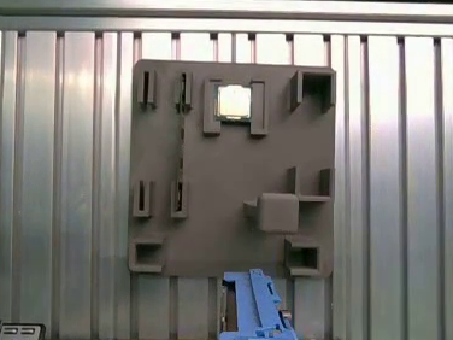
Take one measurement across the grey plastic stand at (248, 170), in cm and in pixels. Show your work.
Physical size ~ 19.9 cm
Opposite edges: (132, 167), (333, 173)
Size in pixels = sqrt((333 - 132)**2 + (173 - 167)**2) = 201 px
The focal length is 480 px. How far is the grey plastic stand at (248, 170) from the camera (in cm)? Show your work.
Depth = focal length * physical size / size in pixels = 480 * 19.9 / 201 = 47.5 cm
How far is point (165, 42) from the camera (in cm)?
49.3
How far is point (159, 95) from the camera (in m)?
0.480
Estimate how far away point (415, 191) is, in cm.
50.0
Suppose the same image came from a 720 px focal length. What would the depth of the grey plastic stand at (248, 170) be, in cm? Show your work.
Depth = focal length * physical size / size in pixels = 720 * 19.9 / 201 = 71.3 cm
